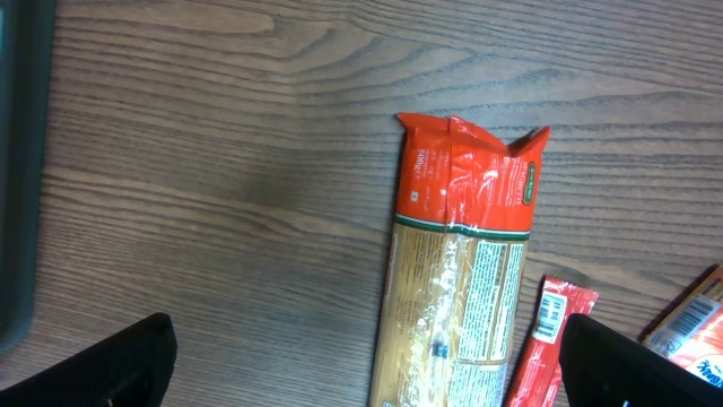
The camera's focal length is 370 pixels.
The estimated depth of pixel (346,129) from the camera is 241mm.
Taking depth into account, pixel (293,150) and the pasta packet at pixel (463,282) are 136mm apart.
From pixel (83,42) to pixel (346,129) it is 183mm.
Pixel (411,46) and pixel (191,60) sit about 144mm from each other.
